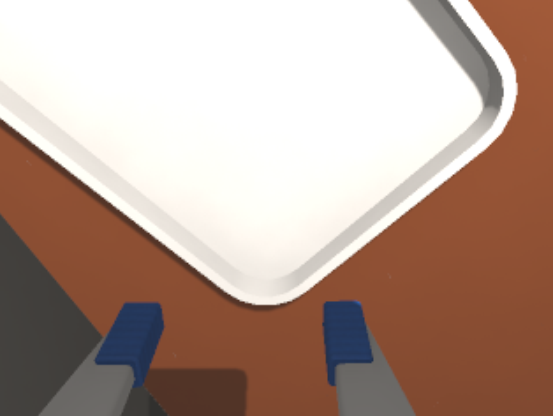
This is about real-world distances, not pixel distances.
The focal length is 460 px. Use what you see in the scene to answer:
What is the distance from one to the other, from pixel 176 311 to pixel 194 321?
0.059ft

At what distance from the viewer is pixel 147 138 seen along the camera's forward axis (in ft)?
1.061

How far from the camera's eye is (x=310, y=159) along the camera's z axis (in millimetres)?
328

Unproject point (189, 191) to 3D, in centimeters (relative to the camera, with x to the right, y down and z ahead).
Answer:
(-6.4, -1.2, 34.1)

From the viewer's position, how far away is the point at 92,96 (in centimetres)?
31.1

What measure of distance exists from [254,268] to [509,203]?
0.660 feet

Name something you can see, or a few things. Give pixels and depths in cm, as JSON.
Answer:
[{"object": "tray", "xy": [213, 53], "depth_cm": 29.8}]

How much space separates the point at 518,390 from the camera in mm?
429

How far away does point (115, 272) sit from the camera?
0.377 metres

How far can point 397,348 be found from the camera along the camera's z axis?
40.8cm

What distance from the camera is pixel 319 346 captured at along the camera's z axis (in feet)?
1.341

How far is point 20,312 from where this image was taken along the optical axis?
28.47 inches

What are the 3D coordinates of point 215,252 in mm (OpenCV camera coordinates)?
(-47, 35, 363)
